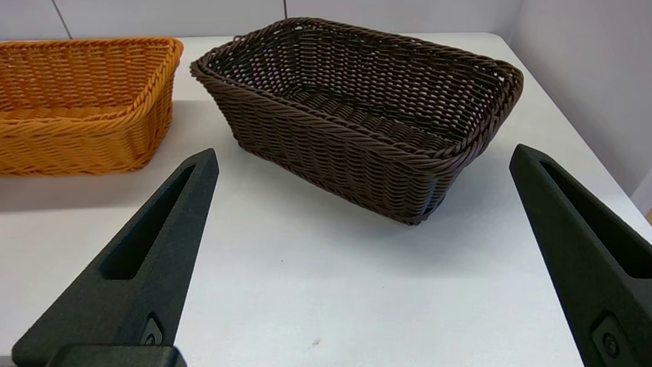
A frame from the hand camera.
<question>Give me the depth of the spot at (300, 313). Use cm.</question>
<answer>28.9 centimetres</answer>
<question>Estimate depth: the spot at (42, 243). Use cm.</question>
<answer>34.8 centimetres</answer>
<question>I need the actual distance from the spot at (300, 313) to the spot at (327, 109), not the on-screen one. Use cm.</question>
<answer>27.6 centimetres</answer>
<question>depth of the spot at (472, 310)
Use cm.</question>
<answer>28.5 centimetres</answer>
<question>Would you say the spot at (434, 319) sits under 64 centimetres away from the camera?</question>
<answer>yes</answer>
